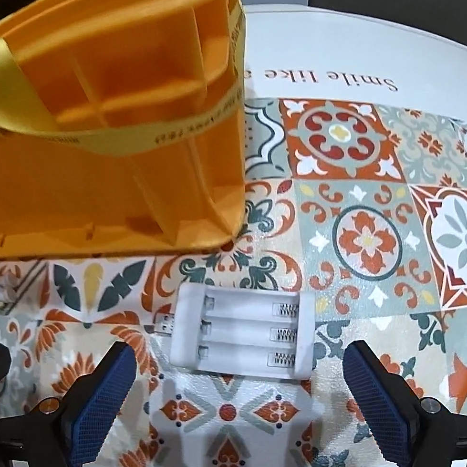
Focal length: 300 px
**What width must the gripper clear to close on the white USB battery charger located at <225, 330>? Answer in a sentence.**
The real width of the white USB battery charger located at <225, 330> is roughly 4.8cm.

**From where this photo was taken, how far away is the white USB battery charger located at <225, 330>? Answer in a sentence.**
Measured from the camera, the white USB battery charger located at <225, 330> is 15.8cm away.

